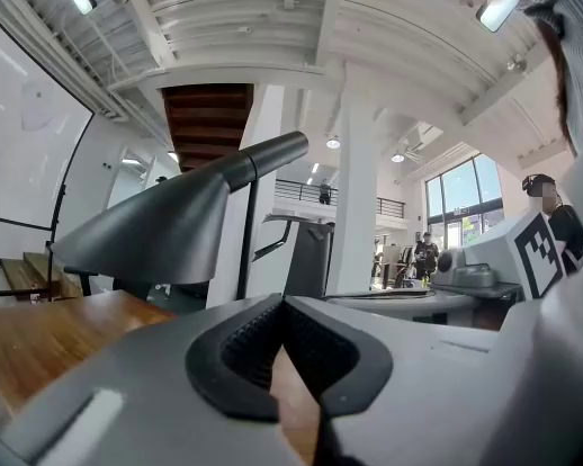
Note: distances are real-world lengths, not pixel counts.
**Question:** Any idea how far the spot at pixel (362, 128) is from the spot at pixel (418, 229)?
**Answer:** Approx. 7.83 m

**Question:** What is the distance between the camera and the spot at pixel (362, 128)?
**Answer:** Approx. 1.17 m

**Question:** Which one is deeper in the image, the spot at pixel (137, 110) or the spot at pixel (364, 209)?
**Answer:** The spot at pixel (137, 110)

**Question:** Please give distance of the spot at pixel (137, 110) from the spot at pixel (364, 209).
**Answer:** Approx. 3.47 m

